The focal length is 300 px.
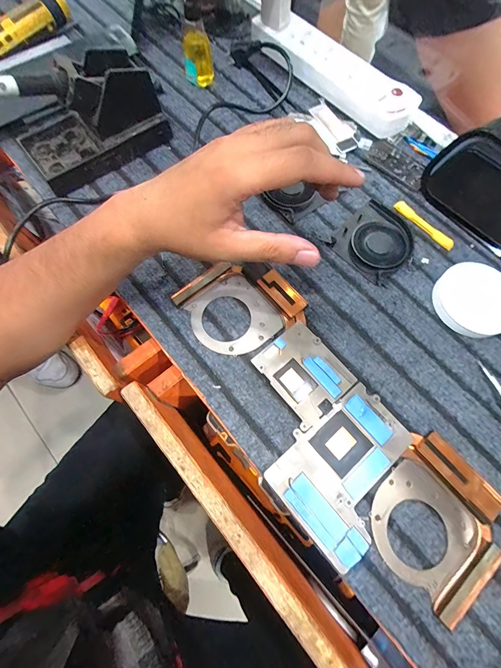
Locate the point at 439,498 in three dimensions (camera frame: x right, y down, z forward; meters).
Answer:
(0.161, 0.140, 0.259)

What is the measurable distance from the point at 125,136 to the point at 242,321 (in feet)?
0.86

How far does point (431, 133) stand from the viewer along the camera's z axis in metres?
0.39

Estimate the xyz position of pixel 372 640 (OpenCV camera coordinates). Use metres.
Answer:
(0.123, 0.309, 0.306)

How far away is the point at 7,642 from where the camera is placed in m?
0.20

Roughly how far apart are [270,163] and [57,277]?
0.607 ft

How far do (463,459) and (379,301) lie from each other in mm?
162

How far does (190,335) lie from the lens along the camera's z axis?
30.5 centimetres

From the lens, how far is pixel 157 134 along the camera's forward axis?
0.38 meters

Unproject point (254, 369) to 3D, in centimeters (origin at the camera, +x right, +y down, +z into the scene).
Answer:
(0.3, 3.5, 29.3)

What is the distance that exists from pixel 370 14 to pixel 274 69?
3.401 feet

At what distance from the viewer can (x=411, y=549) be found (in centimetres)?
24.8

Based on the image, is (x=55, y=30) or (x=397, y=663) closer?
(x=397, y=663)

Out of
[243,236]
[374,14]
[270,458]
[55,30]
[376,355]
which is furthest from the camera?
[374,14]

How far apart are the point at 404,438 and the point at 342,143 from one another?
358 mm

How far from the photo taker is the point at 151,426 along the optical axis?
10.94 inches

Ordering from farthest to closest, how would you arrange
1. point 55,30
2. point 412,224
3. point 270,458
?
point 55,30 → point 412,224 → point 270,458

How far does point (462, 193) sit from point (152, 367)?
394 millimetres

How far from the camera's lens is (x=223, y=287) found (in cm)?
32.2

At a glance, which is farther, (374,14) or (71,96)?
(374,14)

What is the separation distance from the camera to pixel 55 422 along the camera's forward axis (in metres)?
1.04

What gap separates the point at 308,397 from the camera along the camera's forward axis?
28.2 cm

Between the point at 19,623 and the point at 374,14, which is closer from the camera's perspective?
the point at 19,623
